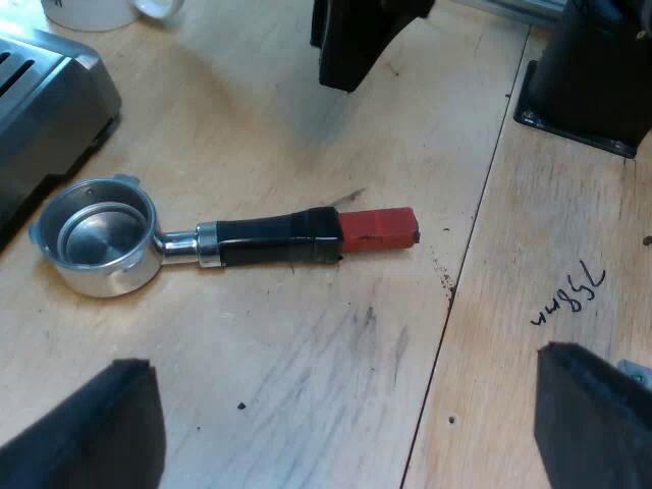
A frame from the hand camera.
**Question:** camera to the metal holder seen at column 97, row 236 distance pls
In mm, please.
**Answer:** It's roughly 345 mm from the lens.

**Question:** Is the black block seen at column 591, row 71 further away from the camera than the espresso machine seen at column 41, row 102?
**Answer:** yes

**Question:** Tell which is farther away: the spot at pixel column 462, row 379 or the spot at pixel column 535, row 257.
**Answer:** I think the spot at pixel column 535, row 257.

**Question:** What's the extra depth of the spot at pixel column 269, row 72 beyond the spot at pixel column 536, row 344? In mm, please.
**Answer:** I'd say 113 mm.

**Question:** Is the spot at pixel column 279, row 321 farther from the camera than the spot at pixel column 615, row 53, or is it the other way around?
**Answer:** Probably the spot at pixel column 615, row 53.

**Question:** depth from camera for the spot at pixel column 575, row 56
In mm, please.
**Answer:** The camera is 419 mm from the spot at pixel column 575, row 56.

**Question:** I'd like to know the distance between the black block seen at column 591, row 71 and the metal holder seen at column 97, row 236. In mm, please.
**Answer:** 335 mm

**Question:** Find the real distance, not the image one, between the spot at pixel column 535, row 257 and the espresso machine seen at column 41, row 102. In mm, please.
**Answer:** I get 310 mm.

